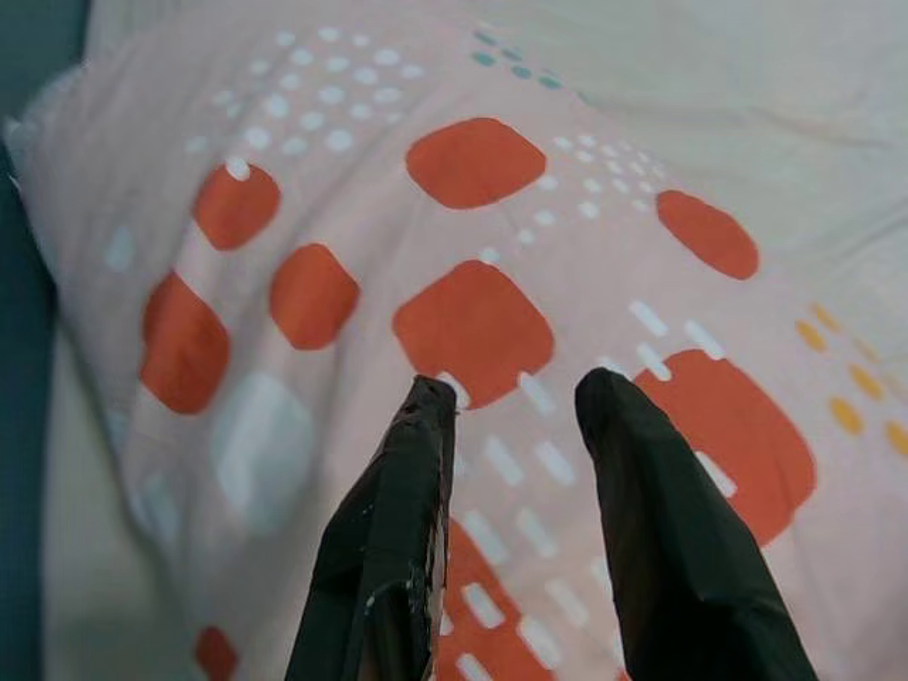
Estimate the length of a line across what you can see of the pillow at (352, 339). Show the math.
True size ≈ 39.0 cm
Endpoints: (77, 339), (853, 339)
Apparent size = 853 − 77 = 776 px
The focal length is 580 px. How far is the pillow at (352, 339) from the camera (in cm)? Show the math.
Distance from the camera = focal length × true size ÷ apparent size = 580 × 39.0 ÷ 776 = 29.1 cm
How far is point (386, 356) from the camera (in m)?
0.229
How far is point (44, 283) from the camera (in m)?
0.455
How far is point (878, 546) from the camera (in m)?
0.207
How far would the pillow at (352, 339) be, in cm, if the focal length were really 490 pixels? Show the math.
Distance from the camera = focal length × true size ÷ apparent size = 490 × 39.0 ÷ 776 = 24.6 cm
